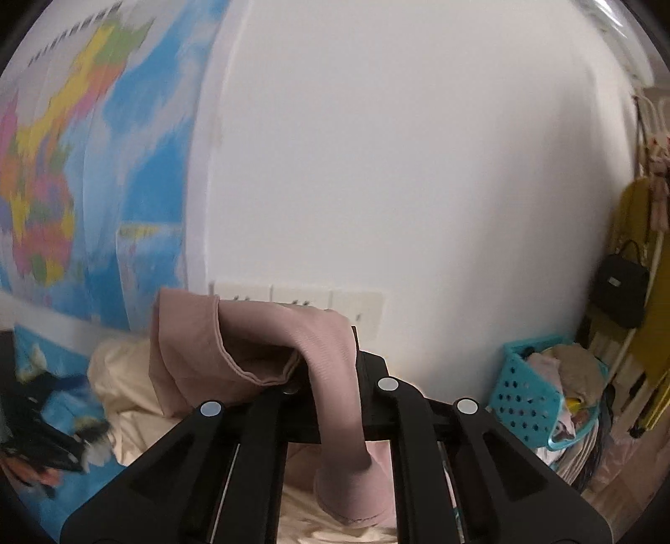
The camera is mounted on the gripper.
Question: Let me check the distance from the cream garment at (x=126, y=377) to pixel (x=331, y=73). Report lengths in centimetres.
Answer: 48.7

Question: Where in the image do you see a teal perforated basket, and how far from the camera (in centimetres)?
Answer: (x=528, y=398), 34.6 cm

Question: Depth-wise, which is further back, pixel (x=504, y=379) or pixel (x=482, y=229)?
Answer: pixel (x=504, y=379)

